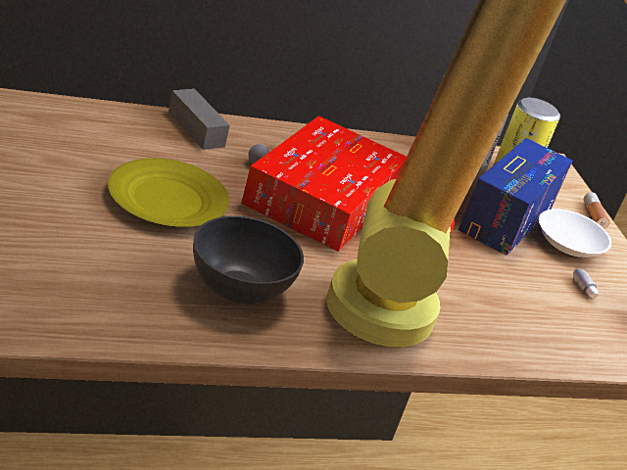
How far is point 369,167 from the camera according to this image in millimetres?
1405

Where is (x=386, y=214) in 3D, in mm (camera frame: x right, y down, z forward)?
(80, -22, 1142)

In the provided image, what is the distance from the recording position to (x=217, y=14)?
65.53 inches

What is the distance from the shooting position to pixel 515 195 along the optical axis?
4.541ft

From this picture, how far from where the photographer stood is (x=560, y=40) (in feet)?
8.779

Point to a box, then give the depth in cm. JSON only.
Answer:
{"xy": [514, 195], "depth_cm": 138.3}

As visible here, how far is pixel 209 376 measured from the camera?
43.56 inches

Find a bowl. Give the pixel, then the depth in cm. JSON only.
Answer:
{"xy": [574, 233], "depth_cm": 150.9}

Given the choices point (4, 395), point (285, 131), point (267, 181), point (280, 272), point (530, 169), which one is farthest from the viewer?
point (4, 395)

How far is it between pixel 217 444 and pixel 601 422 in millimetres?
999

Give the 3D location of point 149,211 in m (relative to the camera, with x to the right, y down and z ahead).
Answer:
(-0.204, -0.030, 1.295)

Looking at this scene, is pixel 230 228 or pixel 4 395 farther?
pixel 4 395

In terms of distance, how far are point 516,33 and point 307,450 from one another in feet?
4.766

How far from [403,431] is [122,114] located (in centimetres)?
120.8

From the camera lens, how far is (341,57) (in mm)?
1755

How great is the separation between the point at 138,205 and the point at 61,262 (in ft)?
0.509

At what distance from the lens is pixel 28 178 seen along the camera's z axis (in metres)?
1.296

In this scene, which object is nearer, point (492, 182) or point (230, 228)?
point (230, 228)

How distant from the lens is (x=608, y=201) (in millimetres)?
3034
